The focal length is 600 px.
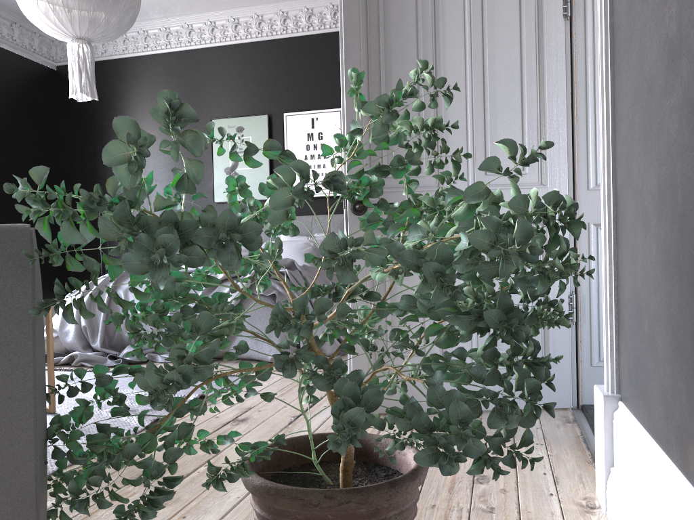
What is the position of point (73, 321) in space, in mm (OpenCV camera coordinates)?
(-346, 62, 760)

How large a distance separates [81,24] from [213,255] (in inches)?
147

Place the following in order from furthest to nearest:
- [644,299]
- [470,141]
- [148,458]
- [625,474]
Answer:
[470,141], [625,474], [644,299], [148,458]

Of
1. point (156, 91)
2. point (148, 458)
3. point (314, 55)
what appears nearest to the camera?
point (148, 458)

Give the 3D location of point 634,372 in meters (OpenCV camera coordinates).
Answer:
(0.72, 0.25, 1.51)

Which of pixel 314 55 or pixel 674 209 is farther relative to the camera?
pixel 314 55

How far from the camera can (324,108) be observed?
287 inches

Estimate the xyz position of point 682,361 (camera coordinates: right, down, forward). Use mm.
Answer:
(618, 166, 1108)

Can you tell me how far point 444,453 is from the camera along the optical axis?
2.35ft

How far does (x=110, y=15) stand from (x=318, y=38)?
12.8 ft

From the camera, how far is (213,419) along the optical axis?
2.86 m

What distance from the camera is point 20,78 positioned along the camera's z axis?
7.65 metres

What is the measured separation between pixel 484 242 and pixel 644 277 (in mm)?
877

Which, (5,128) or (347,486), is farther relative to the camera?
(5,128)

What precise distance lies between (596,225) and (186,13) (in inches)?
255

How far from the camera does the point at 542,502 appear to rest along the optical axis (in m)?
1.80

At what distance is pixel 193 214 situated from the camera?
31.8 inches

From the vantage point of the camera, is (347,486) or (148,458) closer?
(148,458)

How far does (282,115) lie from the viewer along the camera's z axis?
7.43 meters

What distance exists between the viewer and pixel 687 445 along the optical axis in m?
1.09

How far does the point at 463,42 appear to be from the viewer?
2833mm

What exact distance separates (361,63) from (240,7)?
534cm

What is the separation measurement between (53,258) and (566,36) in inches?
109
